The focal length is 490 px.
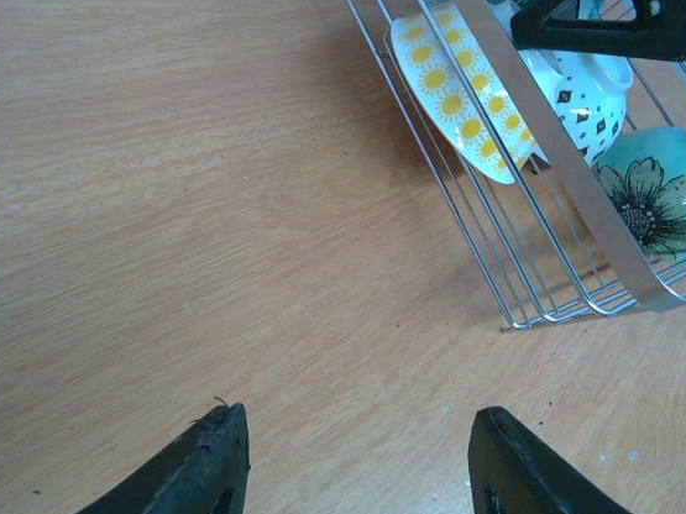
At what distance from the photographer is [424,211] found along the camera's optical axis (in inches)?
12.16

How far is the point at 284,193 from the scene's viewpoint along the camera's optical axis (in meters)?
0.266

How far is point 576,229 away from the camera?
0.378 m

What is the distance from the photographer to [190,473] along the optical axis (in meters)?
0.070

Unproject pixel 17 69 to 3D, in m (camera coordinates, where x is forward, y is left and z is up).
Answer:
(0.227, 0.151, 0.087)

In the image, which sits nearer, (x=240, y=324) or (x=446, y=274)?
(x=240, y=324)

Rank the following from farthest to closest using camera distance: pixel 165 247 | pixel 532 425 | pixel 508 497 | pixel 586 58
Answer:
pixel 586 58 → pixel 532 425 → pixel 165 247 → pixel 508 497

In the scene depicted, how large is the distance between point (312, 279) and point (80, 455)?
125 millimetres

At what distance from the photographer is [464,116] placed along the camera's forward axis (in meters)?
0.255

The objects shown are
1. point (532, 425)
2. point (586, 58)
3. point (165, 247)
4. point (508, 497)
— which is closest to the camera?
point (508, 497)

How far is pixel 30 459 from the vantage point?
16.9 centimetres

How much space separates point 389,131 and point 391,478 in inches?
8.44

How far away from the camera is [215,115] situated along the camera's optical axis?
0.878 ft

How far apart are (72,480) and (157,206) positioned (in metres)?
0.118

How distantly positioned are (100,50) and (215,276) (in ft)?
0.444

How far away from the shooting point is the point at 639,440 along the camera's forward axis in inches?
12.25

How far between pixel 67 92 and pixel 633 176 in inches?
14.46

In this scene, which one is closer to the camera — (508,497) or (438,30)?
(508,497)

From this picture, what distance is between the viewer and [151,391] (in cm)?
19.6

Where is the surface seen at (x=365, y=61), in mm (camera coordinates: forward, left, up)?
(346, -16, 140)

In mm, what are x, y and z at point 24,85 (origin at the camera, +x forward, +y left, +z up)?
(226, 147, 79)

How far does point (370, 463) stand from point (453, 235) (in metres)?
0.153
